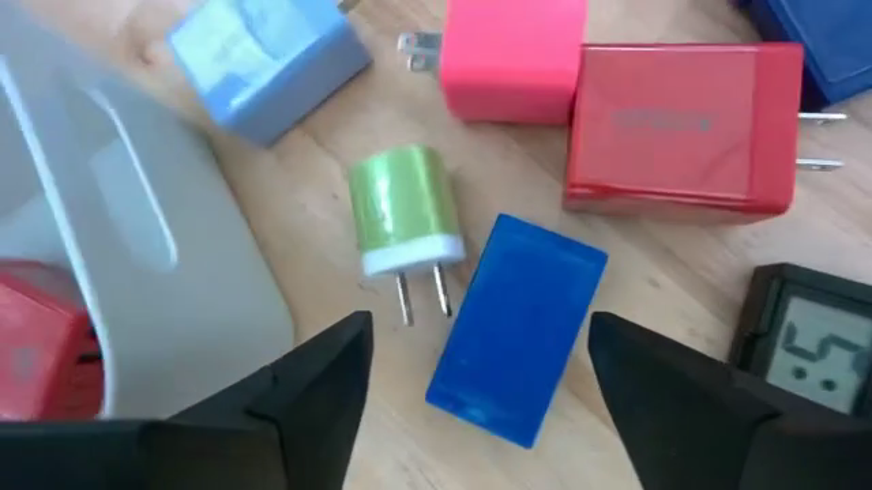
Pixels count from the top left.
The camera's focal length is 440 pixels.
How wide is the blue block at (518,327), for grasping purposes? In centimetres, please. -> About 3.2 centimetres
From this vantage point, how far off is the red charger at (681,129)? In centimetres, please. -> About 11.1 centimetres
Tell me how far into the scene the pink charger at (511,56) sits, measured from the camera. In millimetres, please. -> About 119 millimetres
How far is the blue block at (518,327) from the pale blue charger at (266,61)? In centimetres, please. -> About 11.3 centimetres
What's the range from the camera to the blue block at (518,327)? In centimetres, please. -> About 12.0 centimetres
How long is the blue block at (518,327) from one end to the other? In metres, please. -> About 0.057 metres
